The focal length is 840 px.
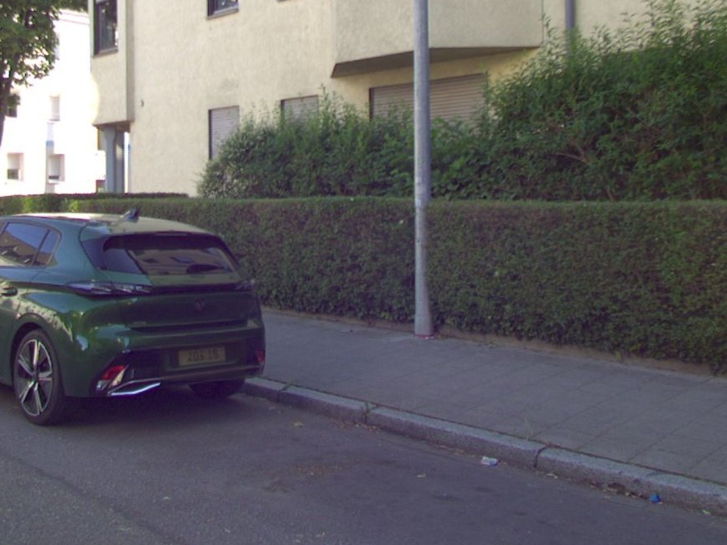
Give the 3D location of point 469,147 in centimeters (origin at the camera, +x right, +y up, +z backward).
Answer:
(117, 137, -968)

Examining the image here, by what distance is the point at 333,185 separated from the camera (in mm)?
10742

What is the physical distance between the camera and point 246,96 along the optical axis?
14.6 meters

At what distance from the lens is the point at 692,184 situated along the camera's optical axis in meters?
8.14

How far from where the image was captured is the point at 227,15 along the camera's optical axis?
14.8 metres

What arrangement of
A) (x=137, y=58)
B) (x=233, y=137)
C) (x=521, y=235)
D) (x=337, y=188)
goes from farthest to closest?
(x=137, y=58), (x=233, y=137), (x=337, y=188), (x=521, y=235)

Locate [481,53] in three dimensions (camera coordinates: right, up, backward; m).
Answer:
(1.55, 2.85, -11.41)

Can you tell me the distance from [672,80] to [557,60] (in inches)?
49.9

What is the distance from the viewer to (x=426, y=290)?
8.56 m

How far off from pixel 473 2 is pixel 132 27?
856 cm

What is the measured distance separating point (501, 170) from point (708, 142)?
2024mm

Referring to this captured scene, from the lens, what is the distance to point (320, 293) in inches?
380

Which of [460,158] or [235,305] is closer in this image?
[235,305]

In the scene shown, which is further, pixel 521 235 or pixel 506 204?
pixel 506 204

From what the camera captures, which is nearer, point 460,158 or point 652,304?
point 652,304

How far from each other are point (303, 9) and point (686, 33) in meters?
7.03

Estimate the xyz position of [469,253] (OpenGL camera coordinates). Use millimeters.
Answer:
(976, 185, -8306)

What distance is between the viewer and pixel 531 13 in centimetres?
1100

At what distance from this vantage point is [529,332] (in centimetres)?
806

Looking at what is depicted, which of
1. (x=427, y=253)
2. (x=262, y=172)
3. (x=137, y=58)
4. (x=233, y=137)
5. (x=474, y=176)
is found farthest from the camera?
(x=137, y=58)

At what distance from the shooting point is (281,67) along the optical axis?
13998mm

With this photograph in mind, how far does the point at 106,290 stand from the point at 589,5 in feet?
25.2

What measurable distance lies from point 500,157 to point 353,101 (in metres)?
4.44
